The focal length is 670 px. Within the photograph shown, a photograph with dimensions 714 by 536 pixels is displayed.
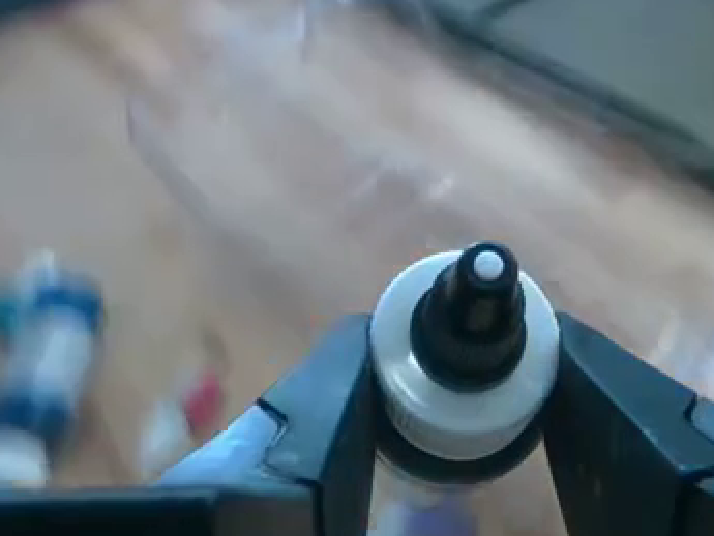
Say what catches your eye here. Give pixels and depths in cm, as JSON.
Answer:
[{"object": "dark dropper bottle", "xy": [456, 354], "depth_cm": 8.9}]

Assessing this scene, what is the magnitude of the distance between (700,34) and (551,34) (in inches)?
18.81

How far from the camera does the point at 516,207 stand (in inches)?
15.63

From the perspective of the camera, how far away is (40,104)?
0.482 m

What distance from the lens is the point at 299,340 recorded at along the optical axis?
34.3cm

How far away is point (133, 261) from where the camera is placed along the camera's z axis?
38.1cm

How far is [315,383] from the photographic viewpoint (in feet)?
0.265

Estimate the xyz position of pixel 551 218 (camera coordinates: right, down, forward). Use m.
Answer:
(0.116, -0.030, 0.391)

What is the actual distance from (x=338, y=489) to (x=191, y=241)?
33.8 centimetres

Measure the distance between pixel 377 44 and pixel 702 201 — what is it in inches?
10.50

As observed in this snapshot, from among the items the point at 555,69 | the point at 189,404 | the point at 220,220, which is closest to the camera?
the point at 189,404

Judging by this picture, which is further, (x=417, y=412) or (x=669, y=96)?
(x=669, y=96)

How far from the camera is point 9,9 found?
0.551 meters

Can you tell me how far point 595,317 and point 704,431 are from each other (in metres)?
0.292

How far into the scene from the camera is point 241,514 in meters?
0.042

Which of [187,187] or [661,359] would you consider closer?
[661,359]

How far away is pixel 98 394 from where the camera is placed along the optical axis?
1.080 feet

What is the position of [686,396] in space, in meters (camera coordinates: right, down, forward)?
(0.038, 0.015, 0.075)
